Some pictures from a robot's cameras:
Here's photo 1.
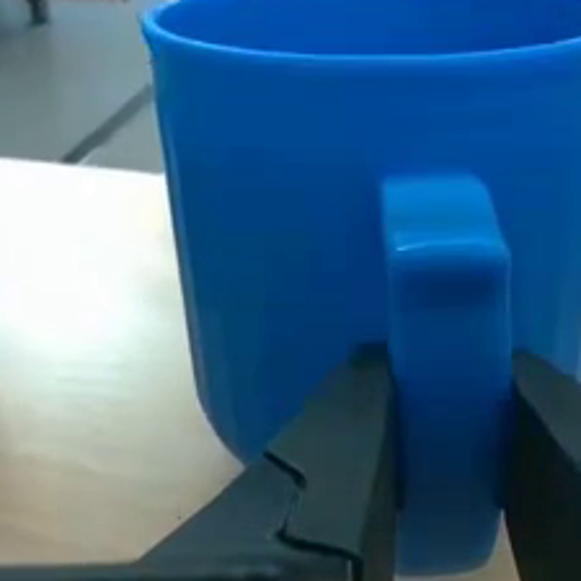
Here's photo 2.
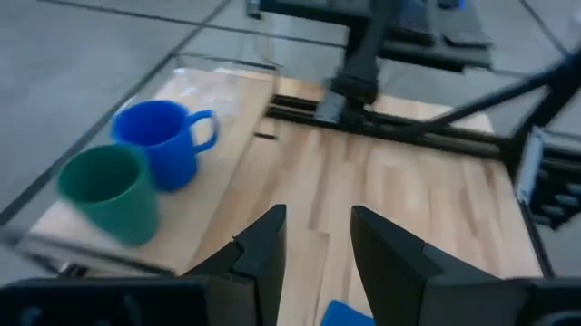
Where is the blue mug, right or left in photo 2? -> Left.
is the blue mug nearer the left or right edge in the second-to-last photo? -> Right.
